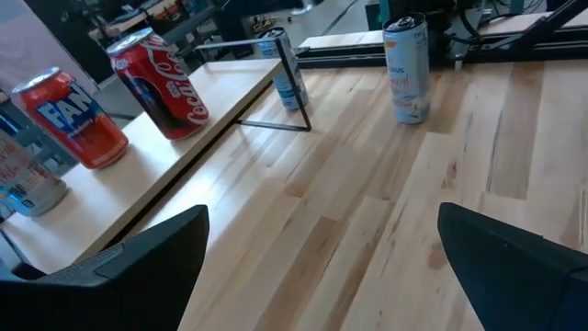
If this photo is mirrored horizontally, which side of the red can near 143,60 will the silver-topped can near 33,189 be on, left or right?
[1] right [2] left
[1] right
Suppose the picture is spun 180°: on which side of the silver-topped can near 33,189 does the red can near 143,60 land, right or left?
[1] left [2] right
[1] left
Sorting the silver-topped can near 33,189 and the red can near 143,60 by pixel row counted from the top, smallest first, which ends up first in the list: the silver-topped can near 33,189 or the red can near 143,60?
[1] the silver-topped can [2] the red can
[2] the red can
